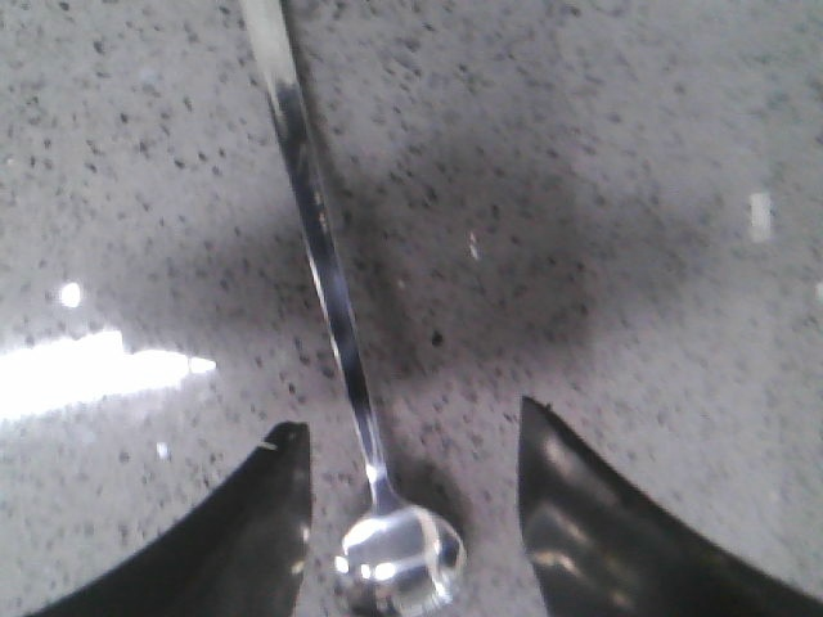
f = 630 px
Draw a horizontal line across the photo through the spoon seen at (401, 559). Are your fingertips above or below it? Above.
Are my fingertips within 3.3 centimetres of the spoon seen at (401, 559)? No.
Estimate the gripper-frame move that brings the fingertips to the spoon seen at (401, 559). Left by 0.5 centimetres, down by 6.1 centimetres, forward by 4.2 centimetres.
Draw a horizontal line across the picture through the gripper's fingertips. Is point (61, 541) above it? No.
